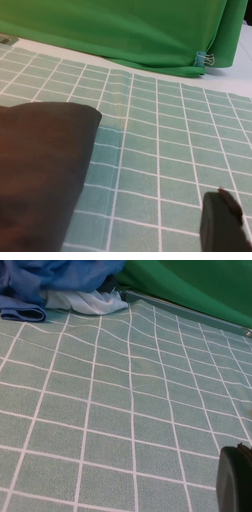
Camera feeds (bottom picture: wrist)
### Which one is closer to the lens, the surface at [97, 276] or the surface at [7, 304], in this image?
the surface at [7, 304]

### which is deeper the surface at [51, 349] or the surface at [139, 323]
the surface at [139, 323]

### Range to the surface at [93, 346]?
around 0.428 meters

